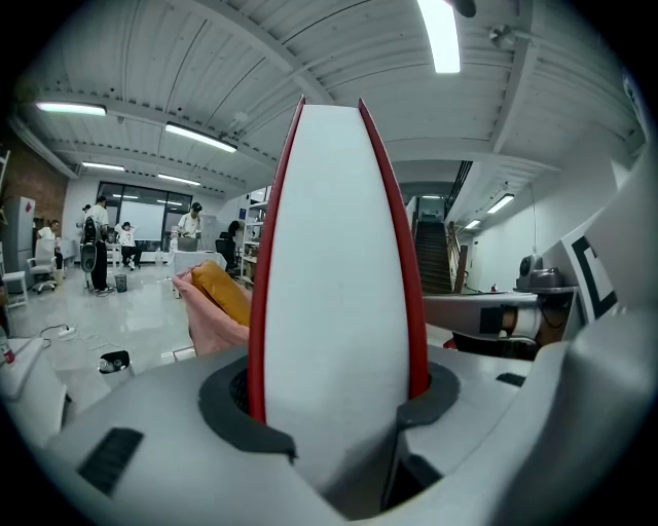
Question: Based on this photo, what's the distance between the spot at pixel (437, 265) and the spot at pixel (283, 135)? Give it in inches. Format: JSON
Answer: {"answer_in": 195.4}

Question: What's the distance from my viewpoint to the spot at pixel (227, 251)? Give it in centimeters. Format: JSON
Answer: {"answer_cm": 357.0}

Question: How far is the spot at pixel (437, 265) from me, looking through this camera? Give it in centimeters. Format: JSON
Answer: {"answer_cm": 405.9}

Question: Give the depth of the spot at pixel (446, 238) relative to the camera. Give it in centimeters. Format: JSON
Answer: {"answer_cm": 512.0}

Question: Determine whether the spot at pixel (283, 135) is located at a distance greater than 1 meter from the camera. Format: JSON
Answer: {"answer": true}

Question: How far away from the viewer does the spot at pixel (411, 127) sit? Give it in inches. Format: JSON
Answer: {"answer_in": 60.9}

